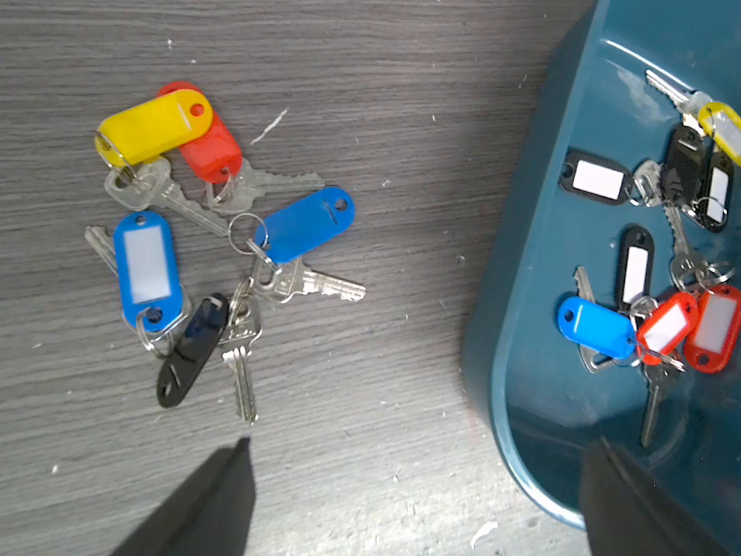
the red tag at column 712, row 341 ahead of fingertips along the gripper's pointing direction	0.129 metres.
fingertip distance (the black-tagged key at column 193, row 349)	0.125 metres.
lateral correction for the red tag at column 712, row 341	Right by 0.169 metres.
